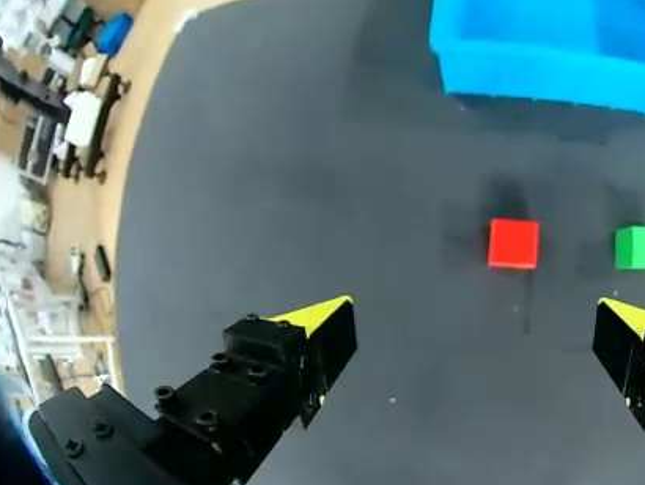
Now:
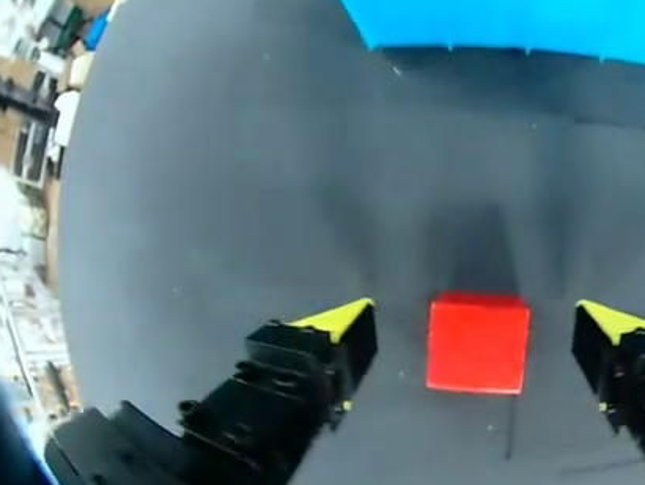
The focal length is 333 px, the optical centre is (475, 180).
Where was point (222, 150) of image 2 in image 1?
[345, 146]
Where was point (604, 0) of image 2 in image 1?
[575, 78]
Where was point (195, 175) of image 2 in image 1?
[321, 161]
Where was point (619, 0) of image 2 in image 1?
[583, 77]
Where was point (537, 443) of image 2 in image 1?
[542, 322]
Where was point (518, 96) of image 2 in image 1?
[529, 125]
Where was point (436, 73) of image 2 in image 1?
[485, 110]
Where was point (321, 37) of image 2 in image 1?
[413, 81]
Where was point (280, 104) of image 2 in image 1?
[389, 121]
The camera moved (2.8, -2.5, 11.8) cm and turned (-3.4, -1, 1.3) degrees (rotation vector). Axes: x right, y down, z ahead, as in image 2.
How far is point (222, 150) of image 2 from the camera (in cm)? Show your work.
Match in image 1: (345, 146)
Lens distortion: too large to triangulate
Depth by eye ≈ 13.3 cm
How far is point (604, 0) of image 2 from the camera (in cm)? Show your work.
Match in image 1: (575, 78)
Lens distortion: too large to triangulate
Depth by eye ≈ 9.8 cm
